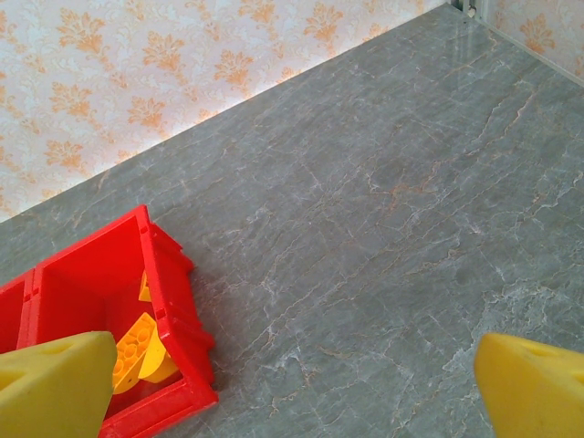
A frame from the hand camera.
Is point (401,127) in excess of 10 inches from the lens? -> yes
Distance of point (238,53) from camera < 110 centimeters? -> yes
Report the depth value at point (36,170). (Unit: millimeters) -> 535 millimeters
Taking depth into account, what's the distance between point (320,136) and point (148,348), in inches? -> 11.2 inches
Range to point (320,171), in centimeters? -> 39.2 centimeters
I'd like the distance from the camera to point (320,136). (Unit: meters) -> 0.423 meters
